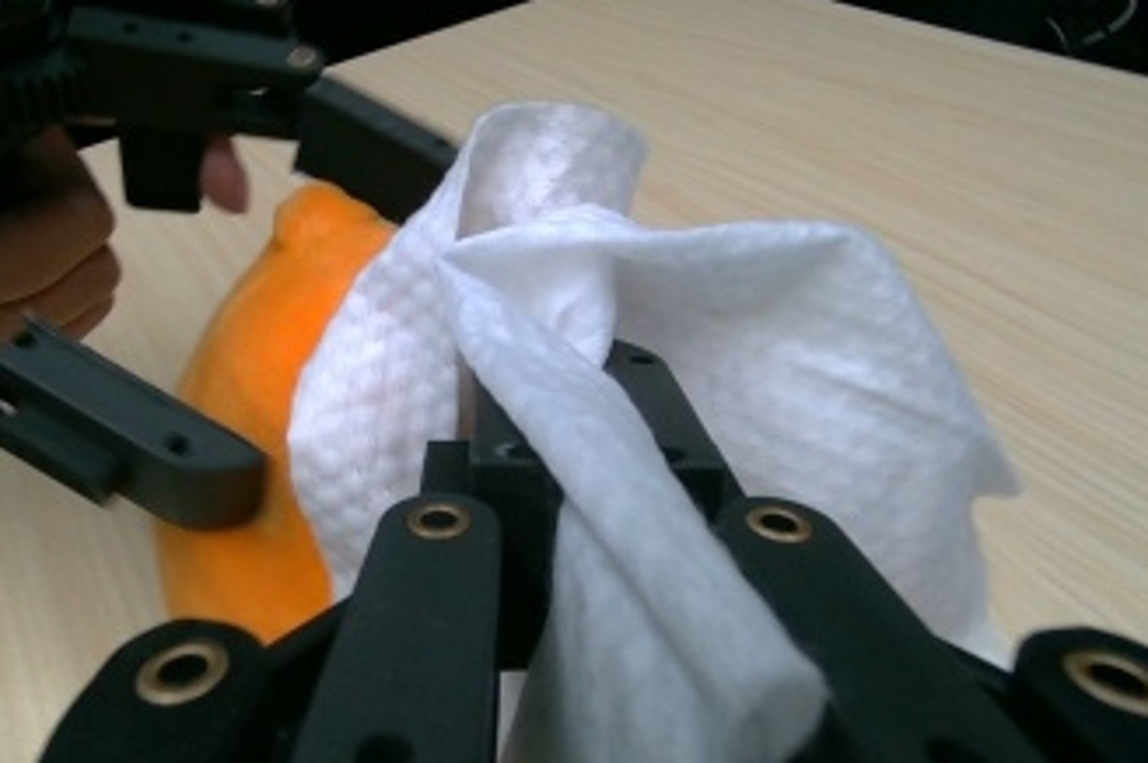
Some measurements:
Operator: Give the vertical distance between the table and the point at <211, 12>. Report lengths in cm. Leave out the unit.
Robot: 14.0
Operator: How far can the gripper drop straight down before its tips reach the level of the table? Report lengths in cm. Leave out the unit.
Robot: 11.1
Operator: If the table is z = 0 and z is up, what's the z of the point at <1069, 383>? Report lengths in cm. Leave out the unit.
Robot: 0.0
